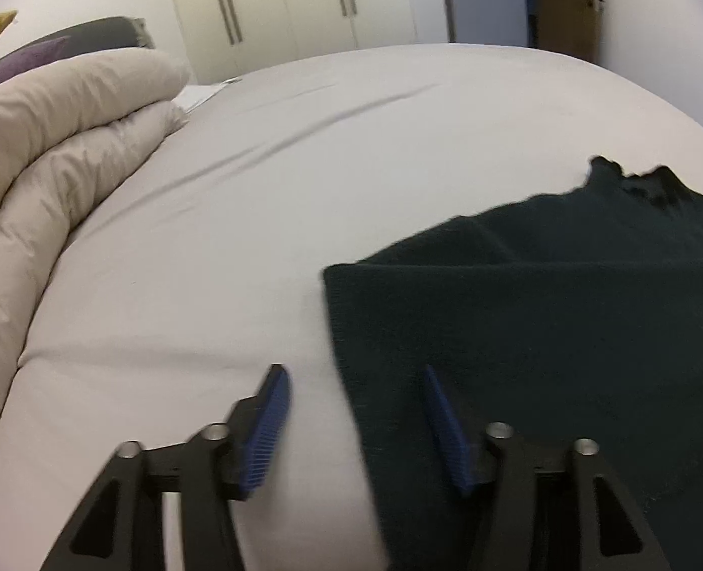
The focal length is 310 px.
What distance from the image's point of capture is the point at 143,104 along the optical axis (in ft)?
1.351

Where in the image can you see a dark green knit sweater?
(564, 345)

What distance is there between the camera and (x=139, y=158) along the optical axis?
41.0 centimetres

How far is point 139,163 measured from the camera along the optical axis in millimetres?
411

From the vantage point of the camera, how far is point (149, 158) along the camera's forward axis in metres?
0.426

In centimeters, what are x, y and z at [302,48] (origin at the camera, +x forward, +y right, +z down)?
(176.4, -36.8, -174.0)

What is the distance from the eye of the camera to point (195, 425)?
0.109 m

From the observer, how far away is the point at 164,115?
1.521 feet

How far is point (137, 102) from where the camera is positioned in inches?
15.42

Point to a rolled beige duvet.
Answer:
(36,193)

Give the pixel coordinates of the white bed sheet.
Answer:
(262, 218)

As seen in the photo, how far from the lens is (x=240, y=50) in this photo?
5.649 ft
